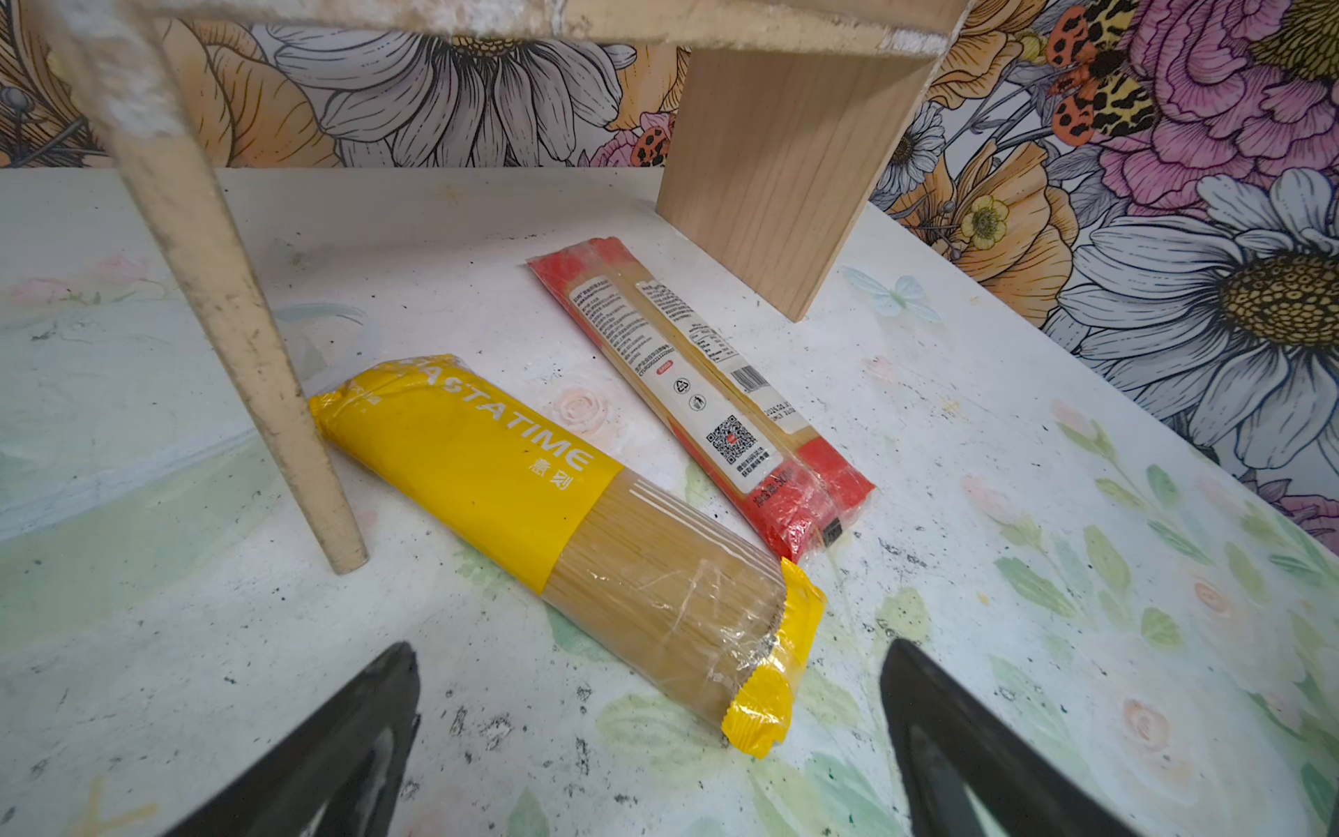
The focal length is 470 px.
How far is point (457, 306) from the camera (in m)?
0.35
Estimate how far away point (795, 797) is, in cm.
20.3
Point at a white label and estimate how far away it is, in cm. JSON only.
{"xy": [722, 431], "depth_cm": 29.6}
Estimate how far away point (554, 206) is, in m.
0.47
